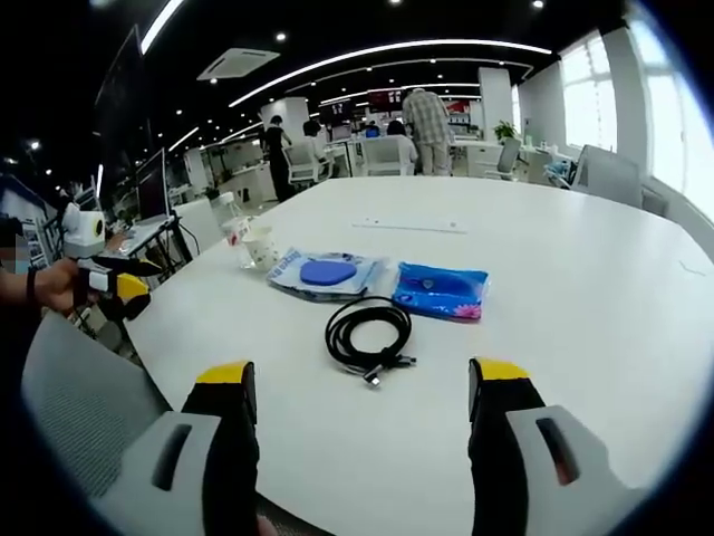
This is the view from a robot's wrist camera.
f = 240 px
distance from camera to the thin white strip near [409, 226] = 21.8 in
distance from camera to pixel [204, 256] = 23.9 in
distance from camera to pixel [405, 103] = 84.4 in
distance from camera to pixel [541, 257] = 14.2 in
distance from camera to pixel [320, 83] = 181.9 in
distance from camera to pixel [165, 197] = 21.4 in
